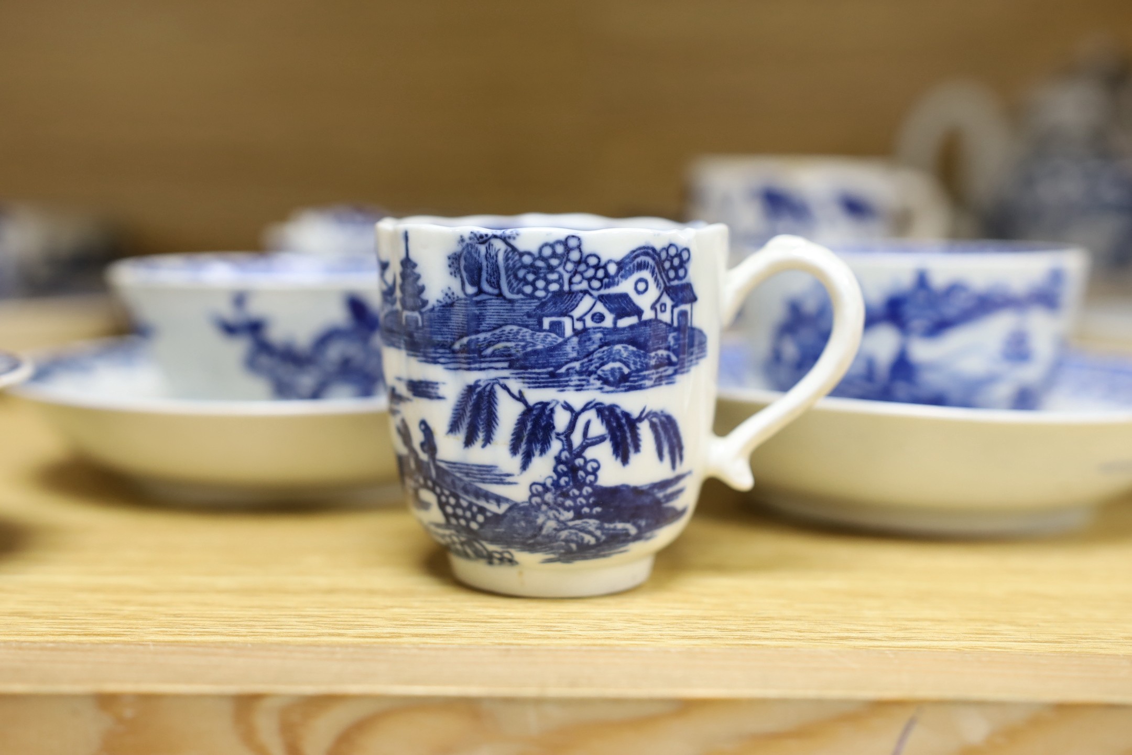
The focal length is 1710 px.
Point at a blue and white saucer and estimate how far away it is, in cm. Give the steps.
Location: (210, 431)
Edge pixels: (0, 377), (394, 475)
Span in the image = √((394 − 0)² + (475 − 377)²) = 406 px
Real span ≈ 8.5 cm
Depth = focal length × real span / span in the image = 1710 × 8.5 / 406 = 35.8 cm
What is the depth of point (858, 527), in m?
0.353
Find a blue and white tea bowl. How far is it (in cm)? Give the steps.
Location: (929, 322)
Edge pixels: (743, 332), (1079, 308)
Span in the image = √((1079 − 743)² + (332 − 308)²) = 337 px
Real span ≈ 6.9 cm
Depth = focal length × real span / span in the image = 1710 × 6.9 / 337 = 35.0 cm
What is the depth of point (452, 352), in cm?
29.8
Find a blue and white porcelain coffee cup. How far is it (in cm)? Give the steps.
Location: (572, 385)
Edge pixels: (399, 453), (850, 276)
Span in the image = √((850 − 399)² + (453 − 276)²) = 484 px
Real span ≈ 8.5 cm
Depth = focal length × real span / span in the image = 1710 × 8.5 / 484 = 30.0 cm
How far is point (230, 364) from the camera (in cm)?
37.3
